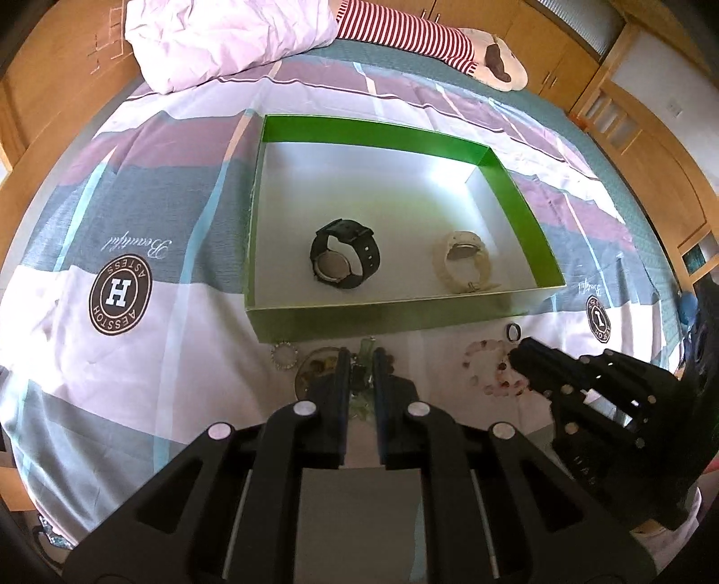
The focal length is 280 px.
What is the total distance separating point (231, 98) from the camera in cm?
34.7

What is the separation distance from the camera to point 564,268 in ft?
1.098

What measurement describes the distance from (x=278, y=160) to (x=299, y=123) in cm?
5.1

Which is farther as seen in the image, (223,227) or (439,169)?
(439,169)

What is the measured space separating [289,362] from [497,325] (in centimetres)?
20.6

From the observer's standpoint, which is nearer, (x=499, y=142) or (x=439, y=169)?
(x=439, y=169)

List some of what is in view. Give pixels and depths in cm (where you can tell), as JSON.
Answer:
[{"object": "green box", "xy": [314, 314], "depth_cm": 16.2}, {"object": "pale green chain", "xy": [365, 354]}]

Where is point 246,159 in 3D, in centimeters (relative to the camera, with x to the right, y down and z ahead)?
(-13.3, -15.0, 28.4)

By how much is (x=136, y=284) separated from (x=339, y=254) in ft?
0.642

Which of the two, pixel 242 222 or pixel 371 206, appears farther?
pixel 371 206

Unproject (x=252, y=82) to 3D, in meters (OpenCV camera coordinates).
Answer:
(-0.200, -0.379, 0.383)

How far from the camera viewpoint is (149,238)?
215 millimetres

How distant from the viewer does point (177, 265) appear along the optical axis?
21.2cm

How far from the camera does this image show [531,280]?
257 mm

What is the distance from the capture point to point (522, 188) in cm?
39.8

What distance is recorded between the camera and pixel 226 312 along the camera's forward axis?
8.08 inches

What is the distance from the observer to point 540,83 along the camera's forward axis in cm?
94.3

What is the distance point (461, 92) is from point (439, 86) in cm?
7.0
